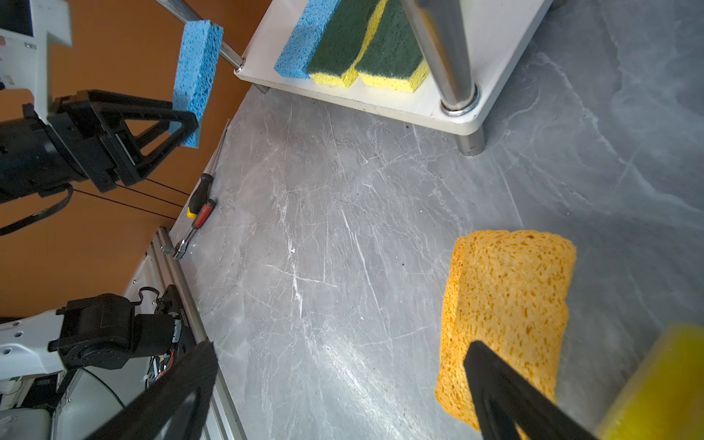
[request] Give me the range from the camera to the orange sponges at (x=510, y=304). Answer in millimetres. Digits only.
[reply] 143
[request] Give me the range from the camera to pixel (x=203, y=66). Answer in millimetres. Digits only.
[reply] 250
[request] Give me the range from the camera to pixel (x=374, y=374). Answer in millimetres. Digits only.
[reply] 235
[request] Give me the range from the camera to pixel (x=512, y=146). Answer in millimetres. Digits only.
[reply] 228
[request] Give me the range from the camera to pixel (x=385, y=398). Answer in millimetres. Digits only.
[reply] 224
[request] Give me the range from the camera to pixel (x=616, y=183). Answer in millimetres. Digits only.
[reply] 181
